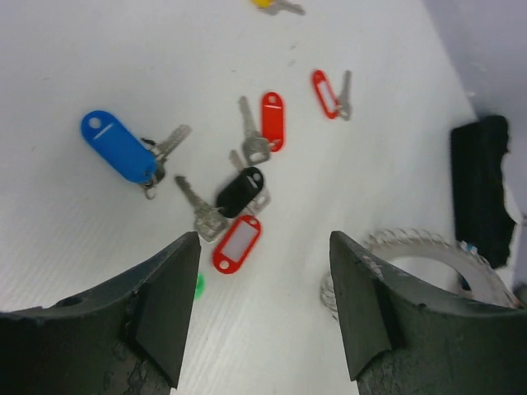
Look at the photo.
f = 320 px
[request] Is the blue key at <119, 147> positioned on the right or on the left of the plain red key at <272, 121>, as seen in the image?
[reply] Left
[request] Which way across the photo must the blue key at <119, 147> be dragged so that it reaches the black key at <240, 192>? Answer right or left.
[reply] Right
[request] For moving the black key at <240, 192> to the plain red key at <272, 121>, state the direction in the image: up or down.
[reply] Up
